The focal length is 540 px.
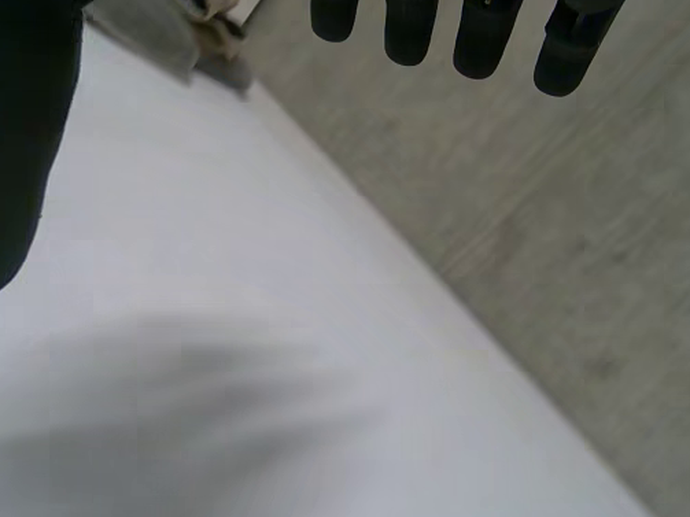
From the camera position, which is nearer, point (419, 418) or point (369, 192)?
point (419, 418)

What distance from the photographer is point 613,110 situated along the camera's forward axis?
2.099 ft

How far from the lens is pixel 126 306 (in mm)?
240

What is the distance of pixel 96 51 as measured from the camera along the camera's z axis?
0.461 meters

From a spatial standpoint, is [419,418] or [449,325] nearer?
[419,418]

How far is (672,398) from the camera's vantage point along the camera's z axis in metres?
0.583

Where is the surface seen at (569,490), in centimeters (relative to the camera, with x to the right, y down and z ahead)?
(18.5, 19.1, 45.7)

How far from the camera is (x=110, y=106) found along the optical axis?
0.390 m

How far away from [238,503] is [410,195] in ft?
1.976

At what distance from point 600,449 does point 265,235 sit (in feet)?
1.498

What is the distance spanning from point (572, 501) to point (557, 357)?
22.9cm

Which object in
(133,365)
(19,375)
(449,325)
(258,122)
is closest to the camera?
(19,375)

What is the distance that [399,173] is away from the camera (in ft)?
2.533

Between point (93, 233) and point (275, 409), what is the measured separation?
12.5 cm

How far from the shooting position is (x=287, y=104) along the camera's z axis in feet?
2.914

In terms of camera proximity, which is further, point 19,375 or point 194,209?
point 194,209

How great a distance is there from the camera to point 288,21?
0.908 m

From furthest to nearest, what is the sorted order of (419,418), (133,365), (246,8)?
1. (246,8)
2. (419,418)
3. (133,365)

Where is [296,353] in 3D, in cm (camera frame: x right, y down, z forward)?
(-2.8, 5.5, 31.1)

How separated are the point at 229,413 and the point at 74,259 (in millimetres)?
99

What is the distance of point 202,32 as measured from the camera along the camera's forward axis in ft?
2.026

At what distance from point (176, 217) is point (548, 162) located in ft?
1.624

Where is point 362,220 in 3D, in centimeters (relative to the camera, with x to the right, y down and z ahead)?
(2.2, -4.8, 68.2)
